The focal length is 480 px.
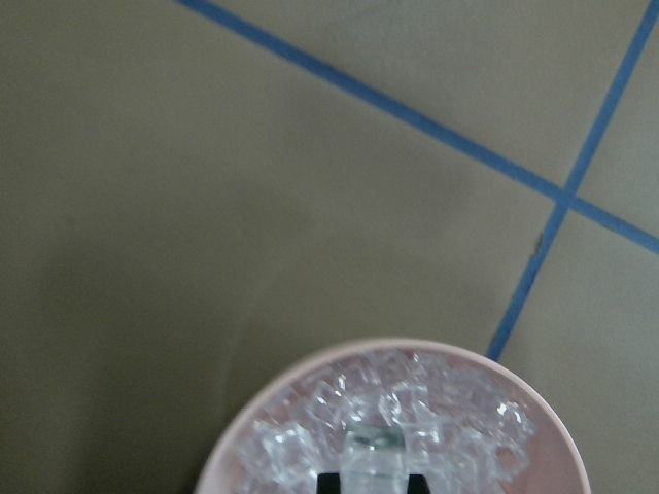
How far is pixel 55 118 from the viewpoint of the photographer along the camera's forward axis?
0.970 ft

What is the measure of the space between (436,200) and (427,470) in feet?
0.547

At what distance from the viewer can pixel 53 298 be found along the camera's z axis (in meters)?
0.301

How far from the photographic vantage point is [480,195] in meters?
0.324

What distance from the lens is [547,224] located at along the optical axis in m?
0.329

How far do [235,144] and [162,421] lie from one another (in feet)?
0.609

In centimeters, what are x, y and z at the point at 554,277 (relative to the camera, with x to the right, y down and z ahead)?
(15.6, 2.2, 33.2)

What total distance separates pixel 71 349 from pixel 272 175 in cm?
16.9

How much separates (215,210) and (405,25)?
174 mm

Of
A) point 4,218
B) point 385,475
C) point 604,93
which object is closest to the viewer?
point 385,475

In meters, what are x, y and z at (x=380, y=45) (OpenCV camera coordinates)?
(0.033, -0.131, 0.312)

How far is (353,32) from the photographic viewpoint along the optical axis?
31.0cm

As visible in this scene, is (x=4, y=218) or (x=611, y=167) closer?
(x=4, y=218)

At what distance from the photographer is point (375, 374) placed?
27.5cm

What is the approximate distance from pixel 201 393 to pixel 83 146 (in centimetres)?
17.4

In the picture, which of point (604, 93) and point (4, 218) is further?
point (604, 93)

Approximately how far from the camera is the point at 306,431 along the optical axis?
0.260m

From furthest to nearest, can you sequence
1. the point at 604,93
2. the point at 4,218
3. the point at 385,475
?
the point at 604,93 → the point at 4,218 → the point at 385,475

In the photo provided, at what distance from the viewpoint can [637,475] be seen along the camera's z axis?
34.5 centimetres

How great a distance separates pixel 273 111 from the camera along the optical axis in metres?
0.308

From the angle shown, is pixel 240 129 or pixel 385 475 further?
pixel 240 129

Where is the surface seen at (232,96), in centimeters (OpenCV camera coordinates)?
(-6.3, -9.6, 30.5)

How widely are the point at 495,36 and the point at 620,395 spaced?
26.8 cm
